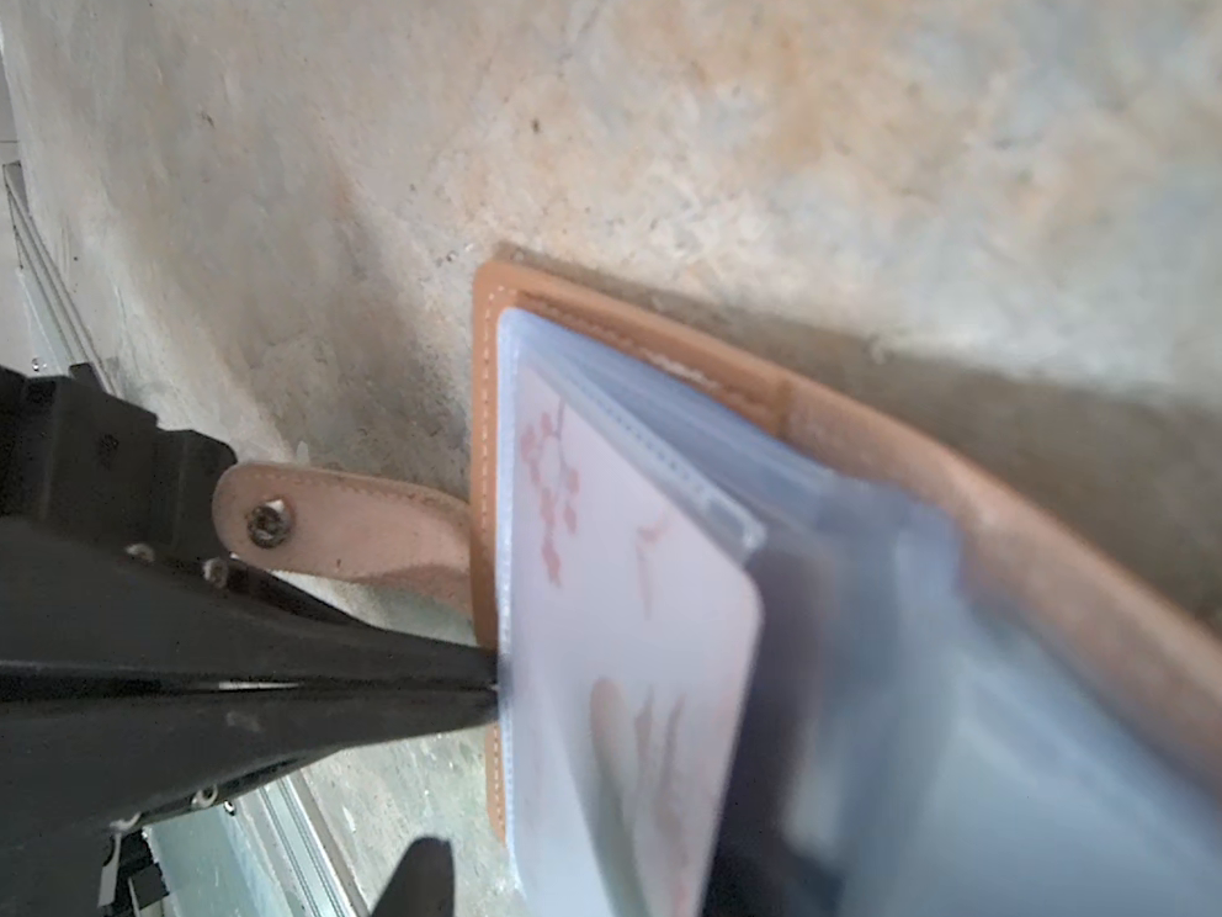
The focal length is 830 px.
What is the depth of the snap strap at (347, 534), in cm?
15.5
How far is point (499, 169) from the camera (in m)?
0.118
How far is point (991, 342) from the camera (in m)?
0.068
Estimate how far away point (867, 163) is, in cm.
7.3
